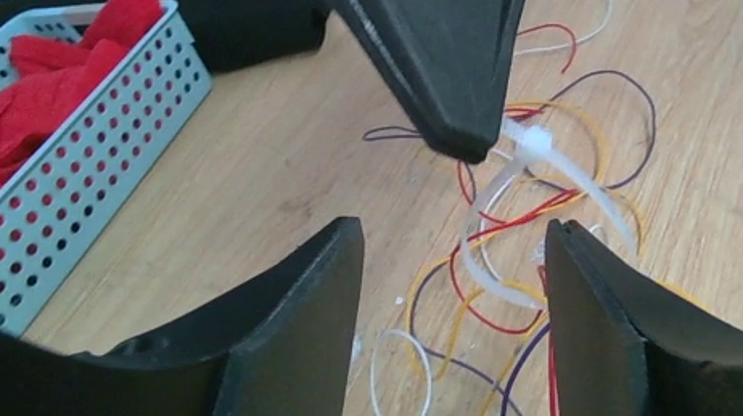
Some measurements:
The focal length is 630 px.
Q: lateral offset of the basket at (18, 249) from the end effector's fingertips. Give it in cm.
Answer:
27.6 centimeters to the left
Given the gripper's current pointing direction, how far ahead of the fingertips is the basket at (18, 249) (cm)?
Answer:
13.5 centimeters
